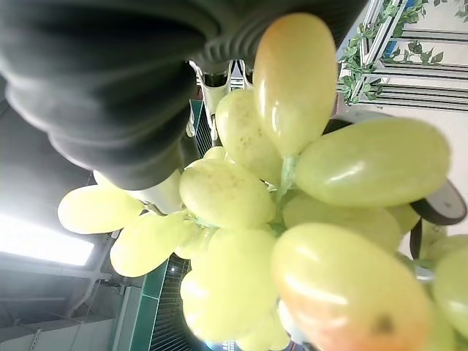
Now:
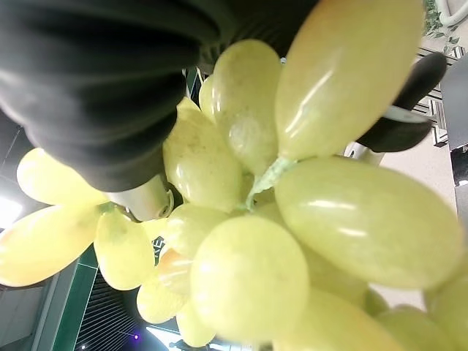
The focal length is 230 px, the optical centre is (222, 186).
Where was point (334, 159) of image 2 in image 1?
moved
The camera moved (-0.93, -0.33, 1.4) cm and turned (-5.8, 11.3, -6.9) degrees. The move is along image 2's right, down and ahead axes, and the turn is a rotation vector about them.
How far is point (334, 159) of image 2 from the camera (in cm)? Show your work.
Match in image 1: it moved, so can't triangulate
Depth: about 7.1 cm
